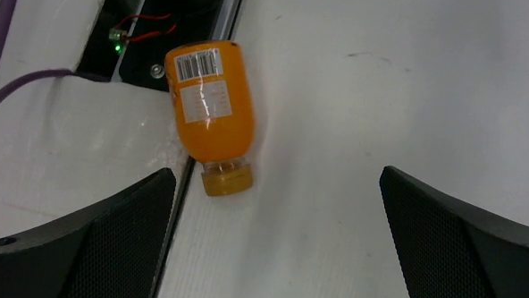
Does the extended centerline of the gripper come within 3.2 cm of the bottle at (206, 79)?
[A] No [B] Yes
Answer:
[A]
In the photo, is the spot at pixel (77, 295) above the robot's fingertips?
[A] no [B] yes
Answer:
[A]
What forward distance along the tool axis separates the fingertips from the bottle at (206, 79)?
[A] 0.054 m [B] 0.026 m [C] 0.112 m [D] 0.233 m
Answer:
[C]
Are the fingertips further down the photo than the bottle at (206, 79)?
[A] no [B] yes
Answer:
[B]
